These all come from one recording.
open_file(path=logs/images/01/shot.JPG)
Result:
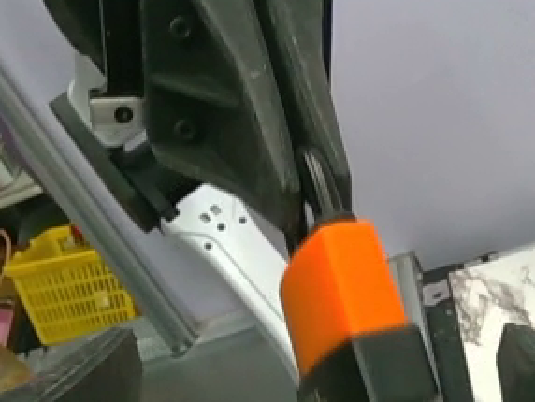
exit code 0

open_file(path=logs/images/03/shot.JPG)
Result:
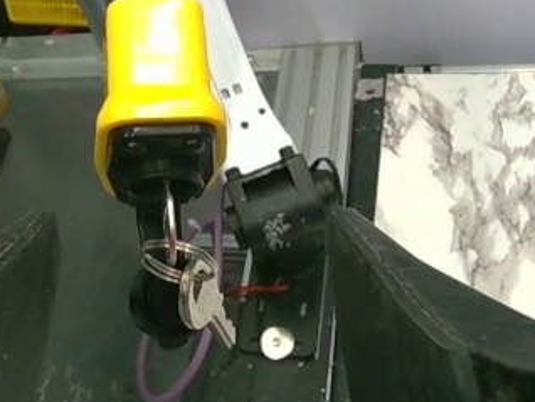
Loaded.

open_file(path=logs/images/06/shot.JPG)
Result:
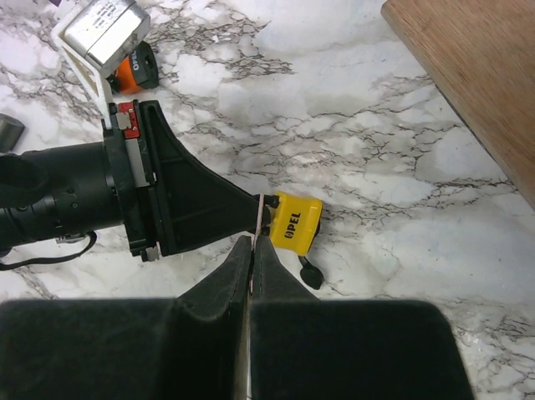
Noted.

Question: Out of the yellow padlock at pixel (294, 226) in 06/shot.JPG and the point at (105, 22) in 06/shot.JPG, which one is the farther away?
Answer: the yellow padlock at pixel (294, 226) in 06/shot.JPG

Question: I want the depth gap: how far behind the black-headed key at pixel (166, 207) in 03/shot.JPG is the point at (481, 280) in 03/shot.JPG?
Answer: 17.6 inches

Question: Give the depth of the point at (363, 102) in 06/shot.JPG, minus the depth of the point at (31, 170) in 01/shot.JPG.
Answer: -18.5 inches

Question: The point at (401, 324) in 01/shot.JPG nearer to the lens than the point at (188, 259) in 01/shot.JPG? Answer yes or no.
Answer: yes

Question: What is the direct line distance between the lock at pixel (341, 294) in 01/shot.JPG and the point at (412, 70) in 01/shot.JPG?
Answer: 24.0 inches

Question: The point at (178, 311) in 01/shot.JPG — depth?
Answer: 34.9 inches

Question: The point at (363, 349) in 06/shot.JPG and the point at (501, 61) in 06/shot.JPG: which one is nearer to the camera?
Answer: the point at (363, 349) in 06/shot.JPG

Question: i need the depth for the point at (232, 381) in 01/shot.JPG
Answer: 32.4 inches

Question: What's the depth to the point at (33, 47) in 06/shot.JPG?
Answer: 15.6 inches

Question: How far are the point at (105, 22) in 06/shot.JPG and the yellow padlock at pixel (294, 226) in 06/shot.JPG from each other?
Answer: 7.2 inches

